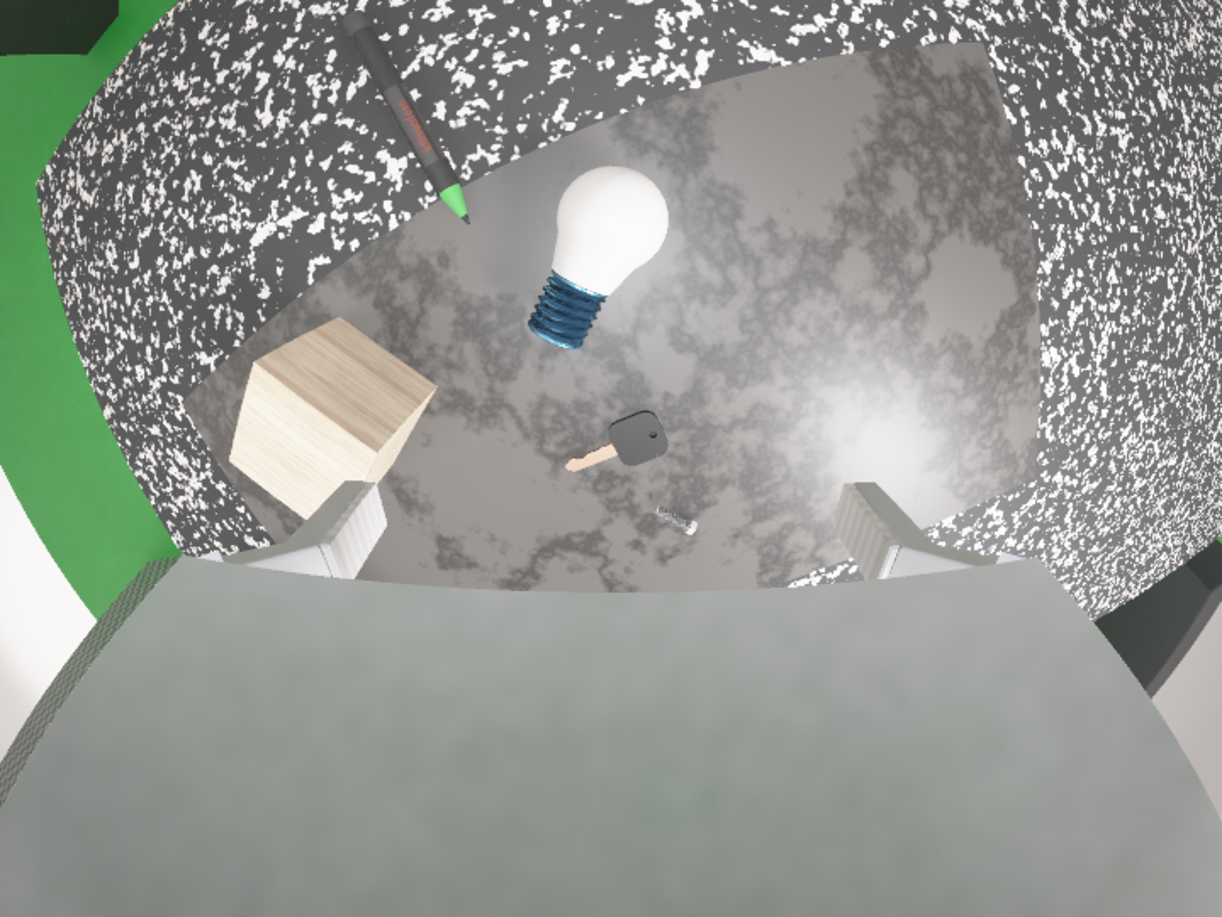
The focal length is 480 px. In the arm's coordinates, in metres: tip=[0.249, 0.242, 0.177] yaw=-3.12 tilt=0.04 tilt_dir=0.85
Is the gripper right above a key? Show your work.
Key: pixel (628, 442)
Spot straight below the gripper: (618, 336)
Error right in the picture ≈ 0.006 m
Error up in the picture ≈ -0.053 m
Picture right, in the arm's axes = (cos(yaw), sin(yaw)) = (cos(-3.12), sin(-3.12)) = (-1.000, -0.022)
Picture up, in the arm's axes = (-sin(yaw), cos(yaw)) = (0.022, -1.000)
Move = error right × picture right + error up × picture up = 0.006 × (-1.000, -0.022) + (-0.053) × (0.022, -1.000) = (-0.007, 0.053) m
Goal = tip + move = (0.249, 0.242) + (-0.007, 0.053) = (0.242, 0.295) m
Length of the move = √((-0.007)² + 0.053²) = 0.053 m
Lined up (within 0.02 m)? 0.053 ≥ 0.02, so no
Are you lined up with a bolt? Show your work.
Bolt: pixel (676, 520)
Spot straight below the gripper: (618, 336)
Error right in the picture ≈ 0.033 m
Error up in the picture ≈ -0.099 m
Picture right, in the arm's axes = (cos(yaw), sin(yaw)) = (cos(-3.12), sin(-3.12)) = (-1.000, -0.022)
Picture up, in the arm's axes = (-sin(yaw), cos(yaw)) = (0.022, -1.000)
Move = error right × picture right + error up × picture up = 0.033 × (-1.000, -0.022) + (-0.099) × (0.022, -1.000) = (-0.035, 0.098) m
Goal = tip + move = (0.249, 0.242) + (-0.035, 0.098) = (0.214, 0.340) m
Length of the move = √((-0.035)² + 0.098²) = 0.104 m
Lined up (within 0.02 m)? 0.104 ≥ 0.02, so no
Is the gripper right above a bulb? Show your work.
Bulb: pixel (598, 248)
Spot straight below the gripper: (618, 336)
Error right in the picture ≈ -0.007 m
Error up in the picture ≈ 0.044 m
Picture right, in the arm's axes = (cos(yaw), sin(yaw)) = (cos(-3.12), sin(-3.12)) = (-1.000, -0.022)
Picture up, in the arm's axes = (-sin(yaw), cos(yaw)) = (0.022, -1.000)
Move = error right × picture right + error up × picture up = -0.007 × (-1.000, -0.022) + 0.044 × (0.022, -1.000) = (0.008, -0.044) m
Goal = tip + move = (0.249, 0.242) + (0.008, -0.044) = (0.257, 0.198) m
Length of the move = √(0.008² + (-0.044)²) = 0.045 m
Lined up (within 0.02 m)? 0.045 ≥ 0.02, so no
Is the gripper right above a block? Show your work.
Block: pixel (325, 415)
Spot straight below the gripper: (618, 336)
Error right in the picture ≈ -0.111 m
Error up in the picture ≈ -0.009 m
Picture right, in the arm's axes = (cos(yaw), sin(yaw)) = (cos(-3.12), sin(-3.12)) = (-1.000, -0.022)
Picture up, in the arm's axes = (-sin(yaw), cos(yaw)) = (0.022, -1.000)
Move = error right × picture right + error up × picture up = -0.111 × (-1.000, -0.022) + (-0.009) × (0.022, -1.000) = (0.111, 0.011) m
Goal = tip + move = (0.249, 0.242) + (0.111, 0.011) = (0.360, 0.253) m
Length of the move = √(0.111² + 0.011²) = 0.112 m
Lined up (within 0.02 m)? 0.112 ≥ 0.02, so no
